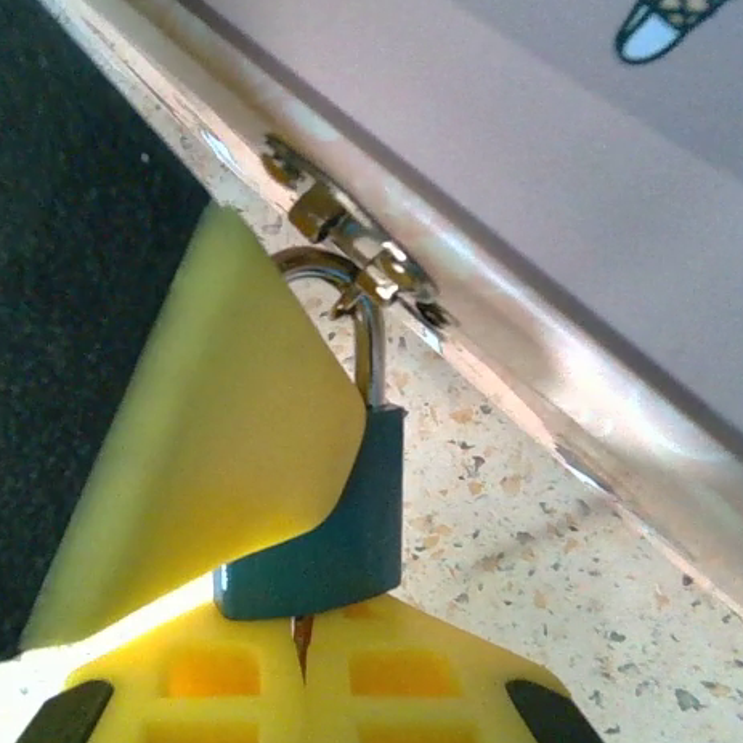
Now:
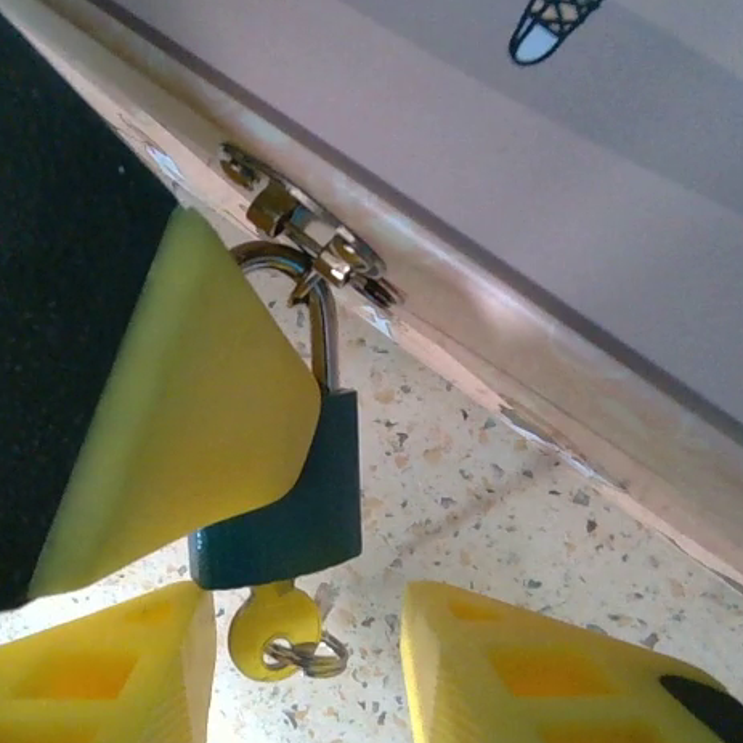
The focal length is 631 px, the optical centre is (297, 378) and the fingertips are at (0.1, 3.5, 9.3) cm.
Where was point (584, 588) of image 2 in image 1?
[676, 647]
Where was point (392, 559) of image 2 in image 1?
[458, 593]
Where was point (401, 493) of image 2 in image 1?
[473, 522]
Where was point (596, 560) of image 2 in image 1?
[691, 618]
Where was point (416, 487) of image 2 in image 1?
[490, 517]
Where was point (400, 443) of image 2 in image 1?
[475, 468]
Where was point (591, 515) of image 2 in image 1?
[687, 568]
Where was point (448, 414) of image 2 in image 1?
[530, 442]
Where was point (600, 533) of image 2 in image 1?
[698, 588]
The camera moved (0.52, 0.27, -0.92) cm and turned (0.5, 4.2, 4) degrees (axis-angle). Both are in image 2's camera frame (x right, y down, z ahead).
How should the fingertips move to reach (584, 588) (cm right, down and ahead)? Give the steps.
Same point in image 1: (676, 647)
Lens distortion: small
Without the rotation = (676, 647) rotated by (-0.5, -4.2, -4) degrees = (634, 618)
Parallax in x = 634 − 584 = 50 px
Pixels from centre = 634 − 297 = 337 px
Depth = (focal length × move right − pixels from centre × move ahead) / parallax = (631 × 0.52 − 337 × (-0.92)) / 50 = (328.12 − (-310.04)) / 50 = 638.16 / 50 = 12.8 cm
Right of the camera = (x − centre x) × depth / focal length = (584 − 297) × 12.8 / 631 = 5.8 cm
Down from the camera = (y − centre y) × depth / focal length = (588 − 378) × 12.8 / 631 = 4.3 cm
From the fingertips = (right, down, depth) − fingertips = (5.8, 4.3, 12.8) − (0.1, 3.5, 9.3) = (5.7, 0.8, 3.5) cm
Would closing now pinch that exact spot? no
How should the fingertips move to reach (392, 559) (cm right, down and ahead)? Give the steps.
Same point in image 1: (458, 593)
Lens distortion: small
Without the rotation = (458, 593) rotated by (-0.5, -4.2, -4) degrees = (424, 586)
Parallax in x = 424 − 392 = 32 px
Pixels from centre = 424 − 297 = 127 px
Depth = (focal length × move right − pixels from centre × move ahead) / parallax = (631 × 0.52 − 127 × (-0.92)) / 32 = (328.12 − (-116.84)) / 32 = 444.96 / 32 = 13.9 cm
Right of the camera = (x − centre x) × depth / focal length = (392 − 297) × 13.9 / 631 = 2.1 cm
Down from the camera = (y − centre y) × depth / focal length = (559 − 378) × 13.9 / 631 = 4.0 cm
From the fingertips = (right, down, depth) − fingertips = (2.1, 4.0, 13.9) − (0.1, 3.5, 9.3) = (2.0, 0.5, 4.6) cm
Would closing now pinch that exact spot? no
